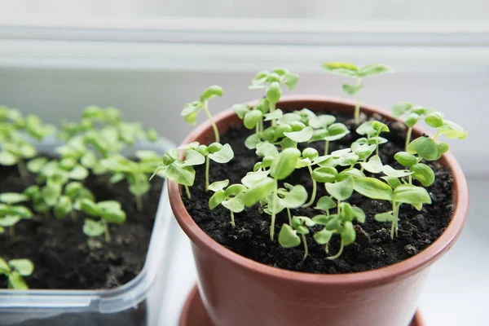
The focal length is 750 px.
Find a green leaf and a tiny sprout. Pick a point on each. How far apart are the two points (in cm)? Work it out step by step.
Green leaf: pixel (375, 70), depth ≈ 33.1 cm
Tiny sprout: pixel (358, 77), depth ≈ 33.6 cm
Gap across the image ≈ 0.7 cm
Depth gap = 33.6 - 33.1 = 0.5 cm
Total distance = sqrt(gap across the image^2 + depth gap^2) = sqrt(0.7^2 + 0.5^2) = 0.9 cm
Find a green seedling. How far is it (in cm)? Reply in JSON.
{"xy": [271, 182], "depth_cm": 27.2}
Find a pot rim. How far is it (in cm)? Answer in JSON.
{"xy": [328, 279], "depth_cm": 27.6}
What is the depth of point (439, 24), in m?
0.41
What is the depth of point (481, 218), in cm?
43.0
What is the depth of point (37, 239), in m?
0.41
